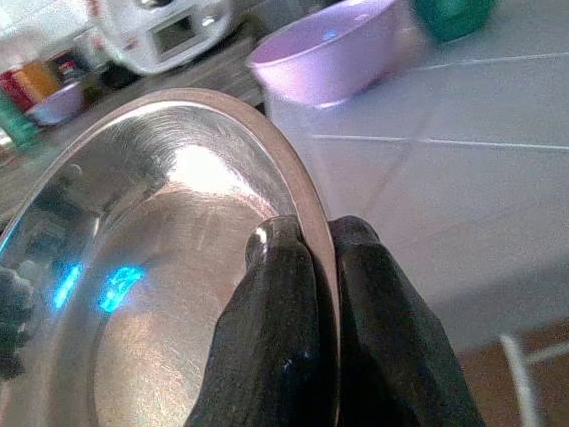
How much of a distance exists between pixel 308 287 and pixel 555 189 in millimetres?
158

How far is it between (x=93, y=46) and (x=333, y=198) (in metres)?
1.028

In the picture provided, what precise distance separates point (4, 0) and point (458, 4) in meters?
1.166

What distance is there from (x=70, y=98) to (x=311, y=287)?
3.565 ft

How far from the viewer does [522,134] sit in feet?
0.706

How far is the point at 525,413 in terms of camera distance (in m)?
0.632

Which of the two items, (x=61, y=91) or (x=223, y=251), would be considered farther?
(x=61, y=91)

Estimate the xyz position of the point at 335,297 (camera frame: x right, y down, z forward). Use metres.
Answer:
(0.009, 0.015, 0.073)

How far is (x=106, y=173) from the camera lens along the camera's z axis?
16.8 cm

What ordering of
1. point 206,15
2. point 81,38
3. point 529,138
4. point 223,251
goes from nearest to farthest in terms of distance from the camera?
1. point 223,251
2. point 529,138
3. point 206,15
4. point 81,38

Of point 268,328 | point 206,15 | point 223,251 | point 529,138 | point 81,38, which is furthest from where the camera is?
point 81,38

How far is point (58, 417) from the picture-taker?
0.159m

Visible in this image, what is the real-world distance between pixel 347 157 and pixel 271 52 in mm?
165

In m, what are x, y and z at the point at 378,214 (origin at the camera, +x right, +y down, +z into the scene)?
(0.052, 0.001, 0.225)

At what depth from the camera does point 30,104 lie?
985mm

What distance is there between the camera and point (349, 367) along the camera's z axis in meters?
0.064

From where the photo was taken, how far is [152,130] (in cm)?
15.1

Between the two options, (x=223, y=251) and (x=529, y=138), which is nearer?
(x=223, y=251)

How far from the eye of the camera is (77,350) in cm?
17.1

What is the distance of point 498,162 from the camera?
0.676ft

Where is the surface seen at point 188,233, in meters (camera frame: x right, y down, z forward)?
(-0.038, 0.008, 0.159)

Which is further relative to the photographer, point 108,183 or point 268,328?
point 108,183
